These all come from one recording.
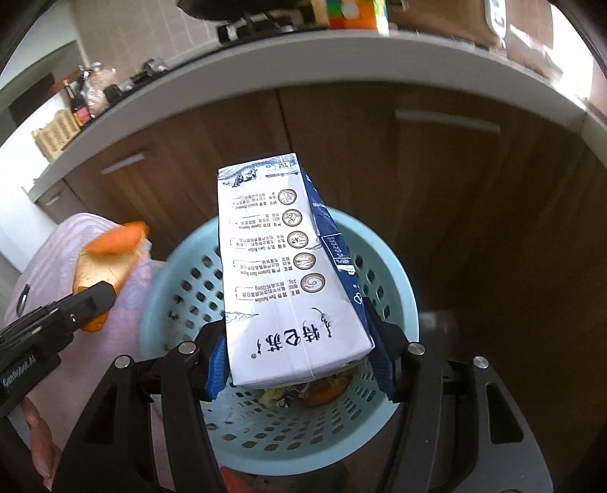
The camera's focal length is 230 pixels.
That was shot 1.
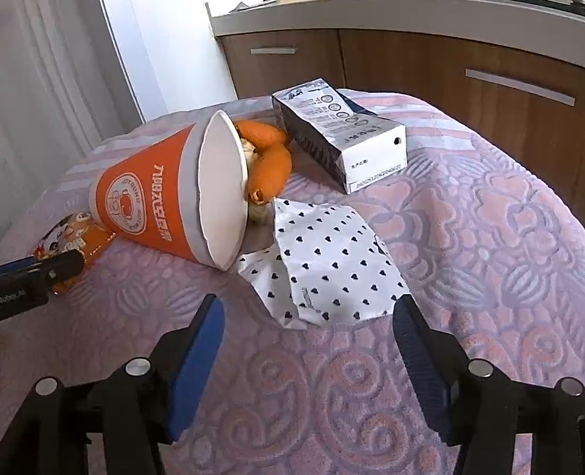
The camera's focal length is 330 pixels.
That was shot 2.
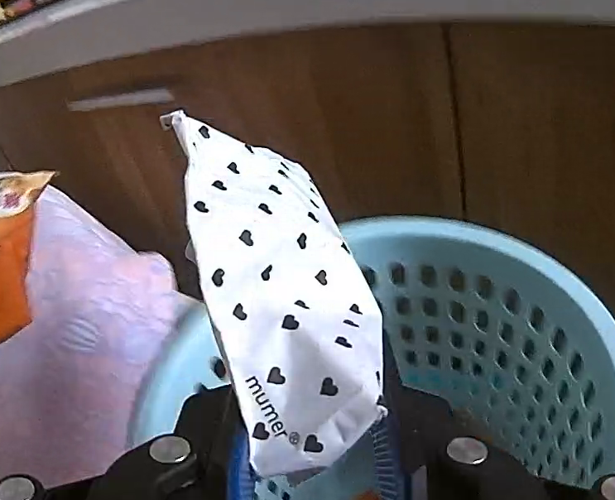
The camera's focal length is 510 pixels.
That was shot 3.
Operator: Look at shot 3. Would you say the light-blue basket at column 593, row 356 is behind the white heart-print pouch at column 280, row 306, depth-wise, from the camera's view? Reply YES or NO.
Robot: YES
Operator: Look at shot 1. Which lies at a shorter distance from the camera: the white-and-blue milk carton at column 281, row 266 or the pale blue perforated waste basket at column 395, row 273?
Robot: The white-and-blue milk carton
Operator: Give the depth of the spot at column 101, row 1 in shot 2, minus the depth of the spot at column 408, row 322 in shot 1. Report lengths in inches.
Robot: 13.1in
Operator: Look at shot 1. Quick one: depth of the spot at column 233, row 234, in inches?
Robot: 4.4in
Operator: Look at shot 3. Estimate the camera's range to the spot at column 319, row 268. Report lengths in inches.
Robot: 4.0in
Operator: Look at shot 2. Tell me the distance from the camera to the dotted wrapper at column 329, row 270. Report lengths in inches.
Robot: 6.1in
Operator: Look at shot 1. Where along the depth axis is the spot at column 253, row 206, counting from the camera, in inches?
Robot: 4.8in
